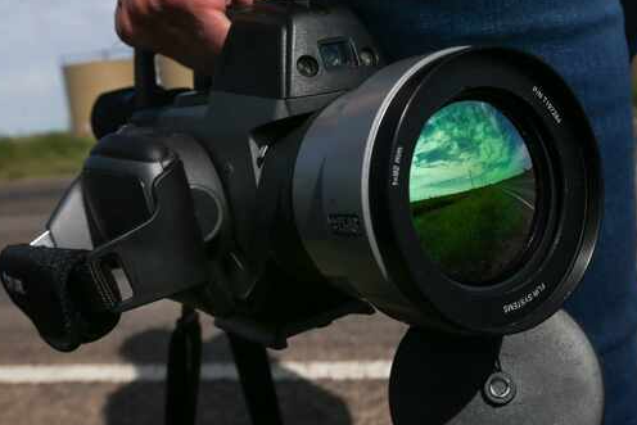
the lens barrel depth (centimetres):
51.3
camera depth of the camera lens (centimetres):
51.8
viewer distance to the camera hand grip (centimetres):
54.1
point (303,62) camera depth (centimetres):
54.8
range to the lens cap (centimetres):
54.2
